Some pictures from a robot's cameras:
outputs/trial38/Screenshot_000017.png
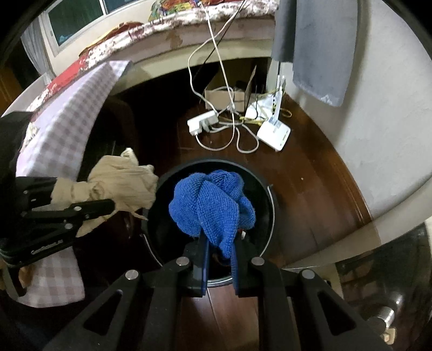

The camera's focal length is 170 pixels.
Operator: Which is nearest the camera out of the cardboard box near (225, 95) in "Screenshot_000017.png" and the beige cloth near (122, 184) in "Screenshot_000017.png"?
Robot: The beige cloth
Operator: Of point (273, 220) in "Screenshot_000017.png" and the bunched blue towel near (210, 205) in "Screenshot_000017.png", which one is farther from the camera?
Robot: Point (273, 220) in "Screenshot_000017.png"
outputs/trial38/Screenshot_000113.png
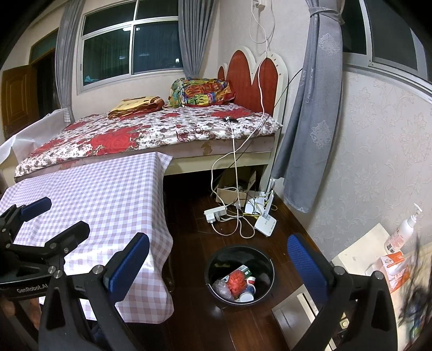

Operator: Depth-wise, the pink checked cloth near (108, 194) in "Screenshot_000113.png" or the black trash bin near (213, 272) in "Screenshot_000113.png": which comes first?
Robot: The pink checked cloth
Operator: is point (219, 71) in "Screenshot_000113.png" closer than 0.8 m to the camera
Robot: Nope
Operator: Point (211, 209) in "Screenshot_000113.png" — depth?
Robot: ~1.00 m
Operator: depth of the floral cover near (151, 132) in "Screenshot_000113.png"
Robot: ~0.76 m
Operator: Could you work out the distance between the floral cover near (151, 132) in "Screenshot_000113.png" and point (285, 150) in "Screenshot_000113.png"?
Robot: ~0.66 m
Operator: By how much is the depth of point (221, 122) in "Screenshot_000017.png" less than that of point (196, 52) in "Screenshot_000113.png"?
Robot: 0.97 m
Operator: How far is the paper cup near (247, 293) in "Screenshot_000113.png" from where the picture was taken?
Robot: ~0.51 m
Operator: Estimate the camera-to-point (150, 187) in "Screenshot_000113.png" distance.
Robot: ~0.52 m
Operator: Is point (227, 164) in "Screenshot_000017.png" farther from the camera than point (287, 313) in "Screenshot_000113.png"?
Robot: Nope
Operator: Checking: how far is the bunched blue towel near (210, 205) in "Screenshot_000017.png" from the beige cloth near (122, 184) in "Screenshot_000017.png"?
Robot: ~0.10 m
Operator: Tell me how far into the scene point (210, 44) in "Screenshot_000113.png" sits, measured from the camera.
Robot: ~1.68 m
